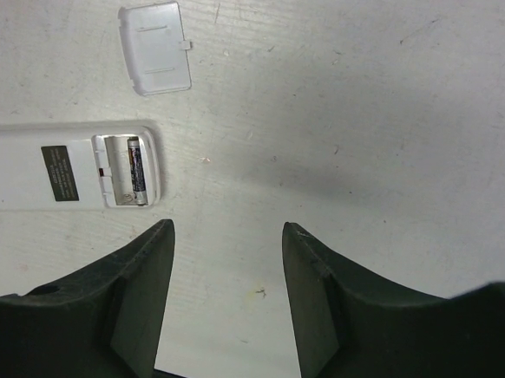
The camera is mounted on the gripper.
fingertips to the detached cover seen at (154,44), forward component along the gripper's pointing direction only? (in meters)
0.109 m or so.
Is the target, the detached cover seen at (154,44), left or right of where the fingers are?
That's left.
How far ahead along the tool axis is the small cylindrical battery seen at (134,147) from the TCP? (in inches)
2.8 in or so.
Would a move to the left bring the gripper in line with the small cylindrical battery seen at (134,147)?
yep
